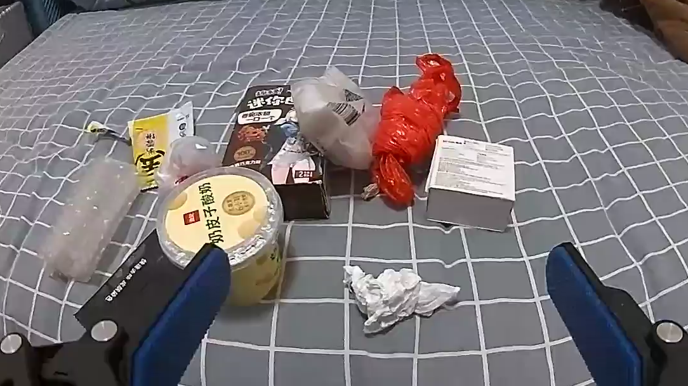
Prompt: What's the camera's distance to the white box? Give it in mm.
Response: About 308 mm

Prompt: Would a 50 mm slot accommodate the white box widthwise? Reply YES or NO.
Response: NO

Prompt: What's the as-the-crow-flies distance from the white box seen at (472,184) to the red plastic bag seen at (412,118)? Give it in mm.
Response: About 83 mm

